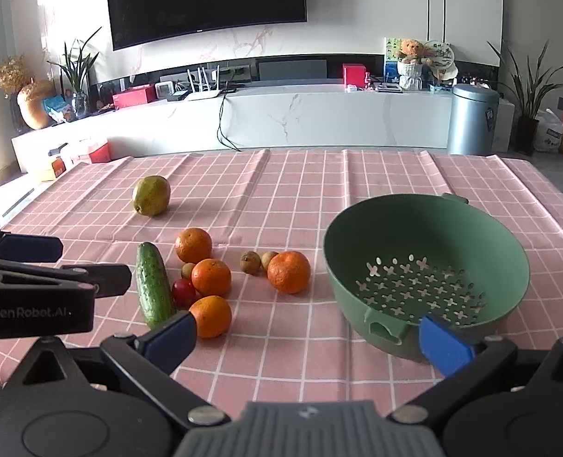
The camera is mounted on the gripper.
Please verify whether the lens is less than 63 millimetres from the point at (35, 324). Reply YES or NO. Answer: NO.
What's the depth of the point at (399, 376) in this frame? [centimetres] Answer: Estimated at 26.5 centimetres.
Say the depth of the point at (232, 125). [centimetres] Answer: 182.6 centimetres from the camera.
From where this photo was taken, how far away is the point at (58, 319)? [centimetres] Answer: Approximately 10.9 centimetres.
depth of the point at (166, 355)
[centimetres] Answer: Somewhere near 10.3 centimetres.
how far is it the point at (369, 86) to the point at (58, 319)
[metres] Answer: 1.898 metres
